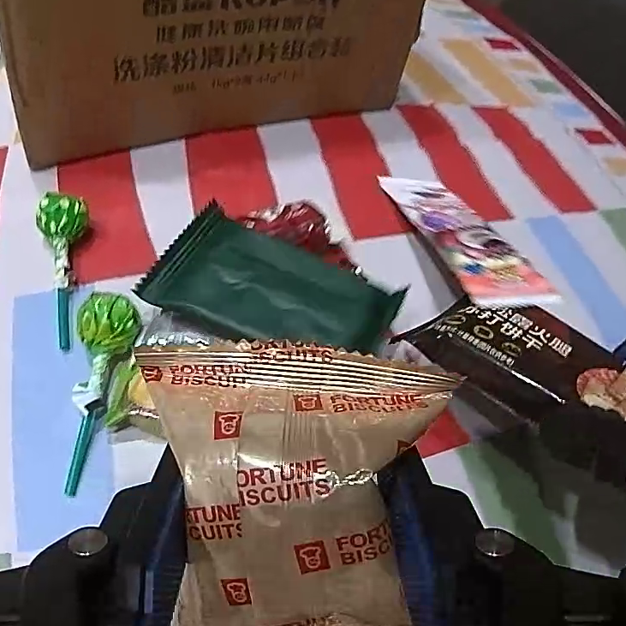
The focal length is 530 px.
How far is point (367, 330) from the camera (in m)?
0.195
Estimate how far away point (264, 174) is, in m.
0.277
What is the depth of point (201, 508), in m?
0.098
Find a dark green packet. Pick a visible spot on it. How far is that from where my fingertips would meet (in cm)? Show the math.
Where the fingertips would meet: pixel (289, 448), depth ≈ 13.1 cm
Dark green packet: pixel (241, 283), depth ≈ 19.3 cm
Ahead = object depth − fingertip depth = 19.3 − 13.1 = 6.2 cm
Right of the fingertips ≈ -1.7 cm
Down from the fingertips ≈ -4.5 cm
Straight-line distance = √(ahead² + right² + down²) = √(6.2² + (-1.7)² + (-4.5)²) = 7.8 cm
